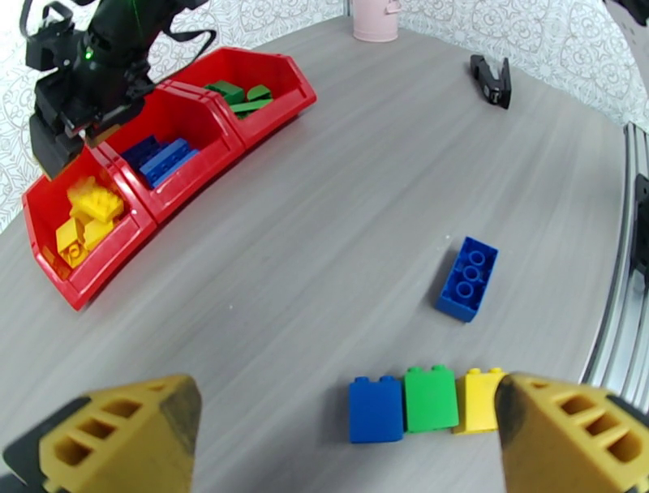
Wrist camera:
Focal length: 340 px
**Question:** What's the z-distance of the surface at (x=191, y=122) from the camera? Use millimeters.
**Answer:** 353 millimeters.

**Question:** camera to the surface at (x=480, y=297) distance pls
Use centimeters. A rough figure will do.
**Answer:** 24 centimeters.

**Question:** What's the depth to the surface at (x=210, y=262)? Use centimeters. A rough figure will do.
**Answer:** 29 centimeters.

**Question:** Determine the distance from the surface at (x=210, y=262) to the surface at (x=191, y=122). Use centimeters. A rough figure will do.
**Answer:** 18 centimeters.

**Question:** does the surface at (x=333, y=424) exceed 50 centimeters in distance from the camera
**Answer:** No.

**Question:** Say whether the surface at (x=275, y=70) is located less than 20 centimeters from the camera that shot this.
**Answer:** No.

